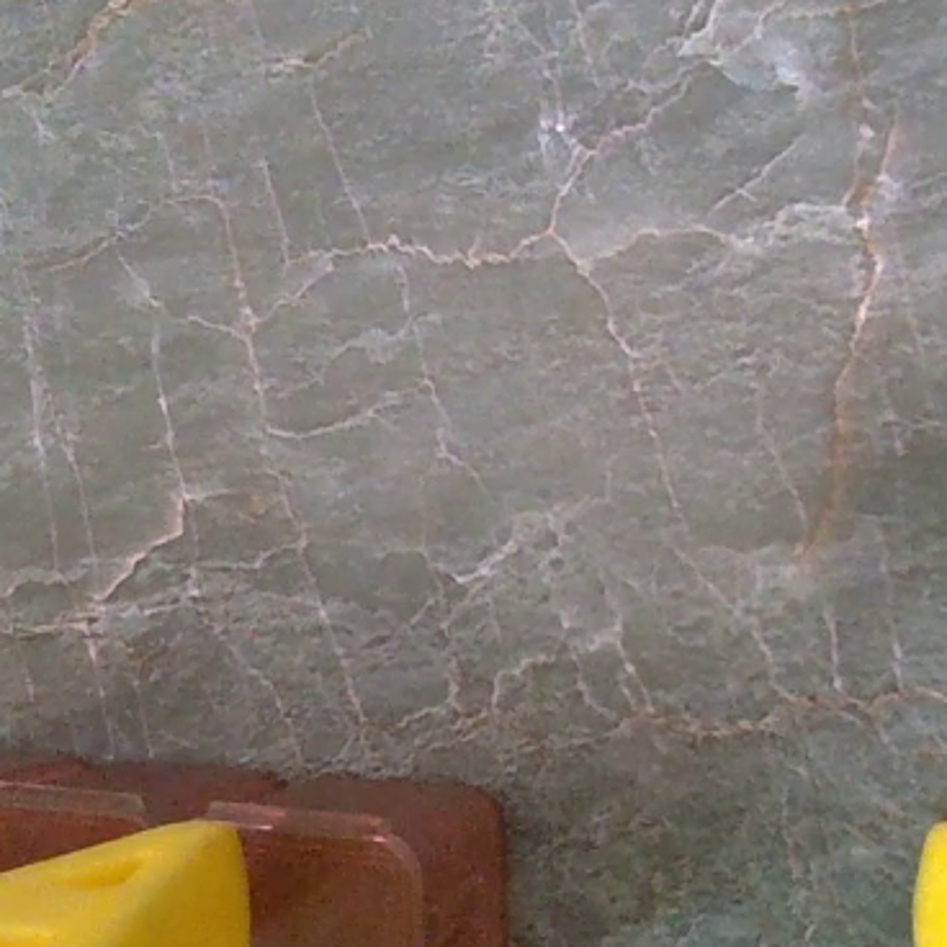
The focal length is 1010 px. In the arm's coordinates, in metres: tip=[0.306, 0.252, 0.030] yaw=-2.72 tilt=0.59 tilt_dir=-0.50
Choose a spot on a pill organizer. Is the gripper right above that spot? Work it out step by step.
Pill organizer: at (389, 889)
Where the gripper would land: (630, 827)
Error right in the image ~ -0.017 m
Error up in the image ~ -0.001 m
Image right, in the arm's axes = (cos(yaw), sin(yaw)) = (cos(-2.72), sin(-2.72)) = (-0.912, -0.409)
Image up, in the arm's axes = (-sin(yaw), cos(yaw)) = (0.409, -0.912)
Move = error right * image right + error up * image up = -0.017 * (-0.912, -0.409) + (-0.001) * (0.409, -0.912) = (0.015, 0.008) m
Goal = tip + move = (0.306, 0.252) + (0.015, 0.008) = (0.321, 0.260) m
Distance to move = sqrt(0.015**2 + 0.008**2) = 0.017 m
Lined up (within 0.02 m)? 0.017 < 0.02, so yes
